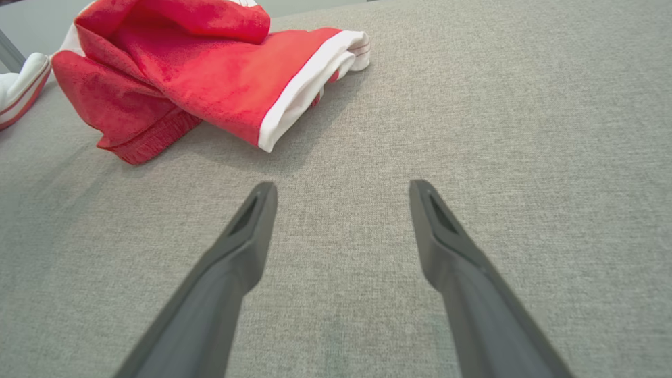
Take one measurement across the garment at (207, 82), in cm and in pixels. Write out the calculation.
True size ≈ 17.8 cm
Endpoints: (54, 67), (320, 93)
Size in pixels = √((320 - 54)² + (93 - 67)²) = 267 px
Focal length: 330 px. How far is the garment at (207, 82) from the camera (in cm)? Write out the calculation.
Distance from the camera = focal length · true size / size in pixels = 330 · 17.8 / 267 = 22.0 cm
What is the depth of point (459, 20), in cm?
31.3
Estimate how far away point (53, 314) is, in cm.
19.9
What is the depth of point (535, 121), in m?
0.206
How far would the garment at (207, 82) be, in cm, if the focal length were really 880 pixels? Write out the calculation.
Distance from the camera = focal length · true size / size in pixels = 880 · 17.8 / 267 = 58.7 cm
